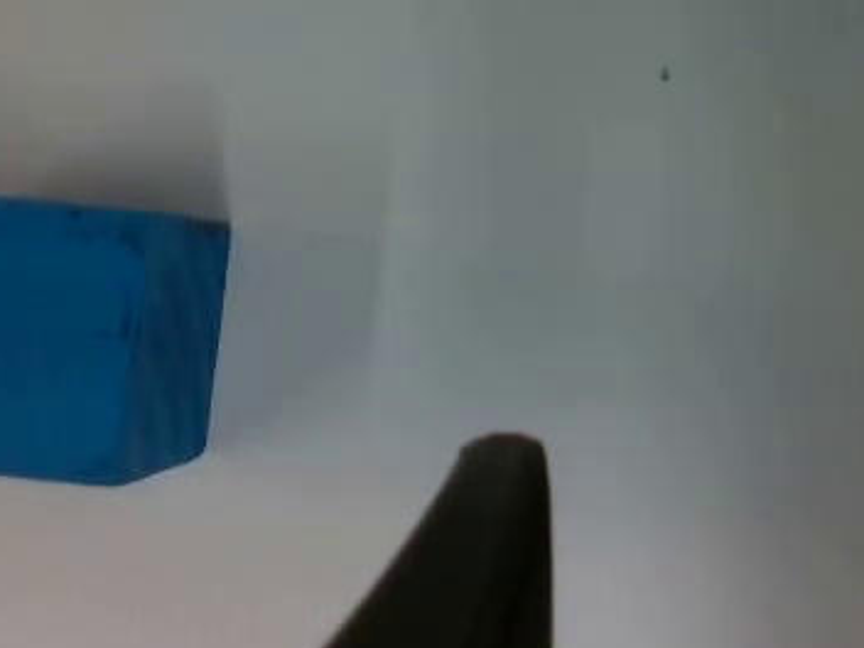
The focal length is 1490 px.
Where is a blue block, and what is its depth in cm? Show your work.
Pixel: (40, 337)
Edge pixels: (25, 474), (53, 205)
Span in the image = sqrt((53 - 25)^2 + (474 - 205)^2) = 270 px
True span: about 4.7 cm
Depth = focal length * true span / span in the image = 1490 * 4.7 / 270 = 25.9 cm
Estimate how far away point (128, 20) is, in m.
0.323
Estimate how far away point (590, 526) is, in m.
0.305
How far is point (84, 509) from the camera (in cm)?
31.0
